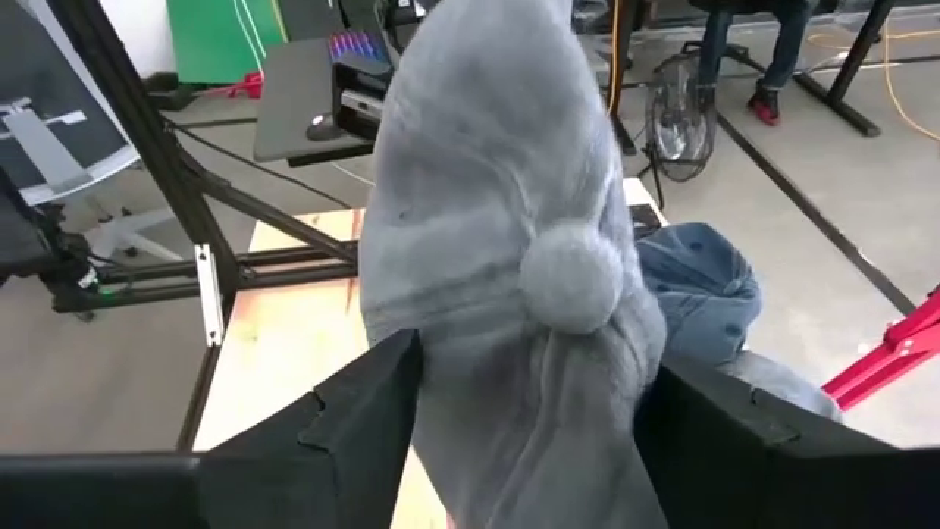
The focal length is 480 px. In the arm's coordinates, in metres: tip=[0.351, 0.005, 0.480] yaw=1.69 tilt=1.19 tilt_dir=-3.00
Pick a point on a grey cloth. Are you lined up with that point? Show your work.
Grey cloth: at (501, 265)
Where the gripper would land if lowered straight down: (525, 345)
Gap right in the picture ≈ -0.005 m
Gap up in the picture ≈ 0.002 m
Picture right, in the arm's axes = (cos(yaw), sin(yaw)) = (cos(1.69), sin(1.69)) = (-0.119, 0.993)
Picture up, in the arm's axes = (-sin(yaw), cos(yaw)) = (-0.993, -0.119)
Move = gap right × picture right + gap up × picture up = -0.005 × (-0.119, 0.993) + 0.002 × (-0.993, -0.119) = (-0.001, -0.005) m
Target = tip + move = (0.351, 0.005) + (-0.001, -0.005) = (0.350, 0.000) m
Distance to move = √((-0.001)² + (-0.005)²) = 0.005 m
Lined up (within 0.02 m)? 0.005 < 0.02, so yes
